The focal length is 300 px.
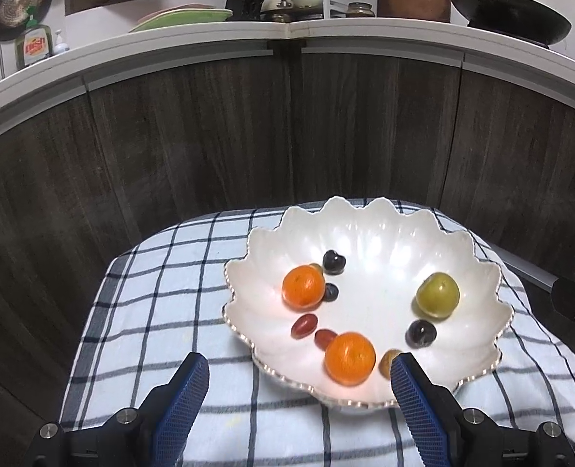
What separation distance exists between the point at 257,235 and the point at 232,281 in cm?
7.2

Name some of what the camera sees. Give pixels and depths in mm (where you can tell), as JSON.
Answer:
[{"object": "small yellowish fruit", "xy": [386, 361]}, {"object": "white scalloped bowl", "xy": [472, 259], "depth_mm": 290}, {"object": "dark plum", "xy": [420, 333], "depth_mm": 249}, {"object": "green plum", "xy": [437, 296], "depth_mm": 265}]

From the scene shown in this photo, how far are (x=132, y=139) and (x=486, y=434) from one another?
0.53 meters

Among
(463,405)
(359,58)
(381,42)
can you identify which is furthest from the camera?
(359,58)

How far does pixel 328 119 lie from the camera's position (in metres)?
0.62

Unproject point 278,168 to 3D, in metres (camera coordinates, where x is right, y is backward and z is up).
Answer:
(-0.023, -0.731, 0.162)

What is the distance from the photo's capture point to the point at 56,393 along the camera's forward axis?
40.8 cm

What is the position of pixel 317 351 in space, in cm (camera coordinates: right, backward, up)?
(2.9, -26.6, -11.1)

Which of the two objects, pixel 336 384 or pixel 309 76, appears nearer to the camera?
pixel 336 384

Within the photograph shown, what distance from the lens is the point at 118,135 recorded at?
0.41 meters

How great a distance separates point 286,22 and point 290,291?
0.64 meters

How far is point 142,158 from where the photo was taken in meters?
0.46

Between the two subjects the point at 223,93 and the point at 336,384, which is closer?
the point at 336,384

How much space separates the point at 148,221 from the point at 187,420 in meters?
0.49

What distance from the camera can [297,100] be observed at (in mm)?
651

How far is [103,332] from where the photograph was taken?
29.5 centimetres

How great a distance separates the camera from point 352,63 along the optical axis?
1.687 ft

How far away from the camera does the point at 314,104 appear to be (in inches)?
24.68
